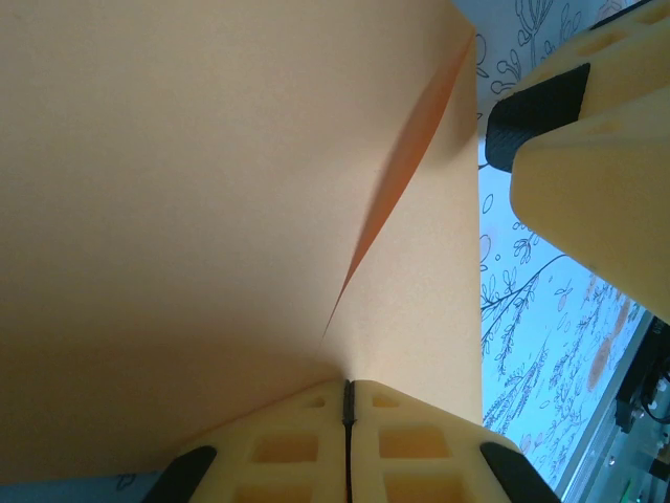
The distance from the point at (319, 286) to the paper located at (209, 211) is 3 centimetres.
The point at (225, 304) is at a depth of 7 centimetres.
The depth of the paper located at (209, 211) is 6 centimetres.
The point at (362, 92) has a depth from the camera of 8 centimetres.
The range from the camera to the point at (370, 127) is 8 centimetres.
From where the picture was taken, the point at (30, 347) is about 5 centimetres away.
